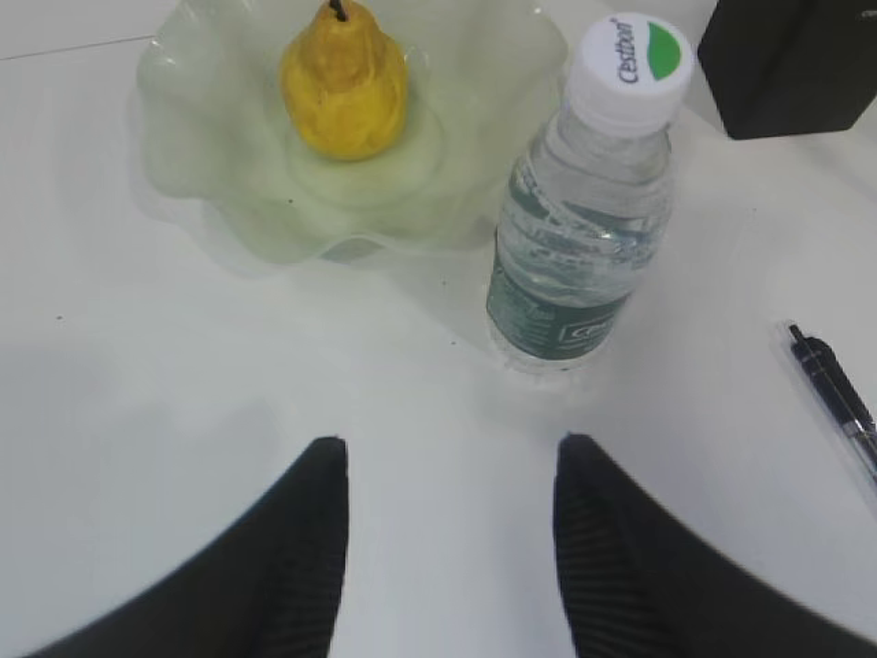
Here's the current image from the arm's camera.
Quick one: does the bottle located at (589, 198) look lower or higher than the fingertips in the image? Higher
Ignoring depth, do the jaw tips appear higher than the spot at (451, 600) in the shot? Yes
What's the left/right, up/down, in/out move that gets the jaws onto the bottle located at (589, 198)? 1.7 inches to the right / 1.2 inches up / 4.2 inches forward
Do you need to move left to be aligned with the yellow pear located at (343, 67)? Yes
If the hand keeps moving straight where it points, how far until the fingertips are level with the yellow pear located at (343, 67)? 9.5 inches
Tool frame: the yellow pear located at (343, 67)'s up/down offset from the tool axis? 2.5 inches up
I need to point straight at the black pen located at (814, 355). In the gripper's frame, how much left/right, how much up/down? 6.9 inches to the right / 2.5 inches down
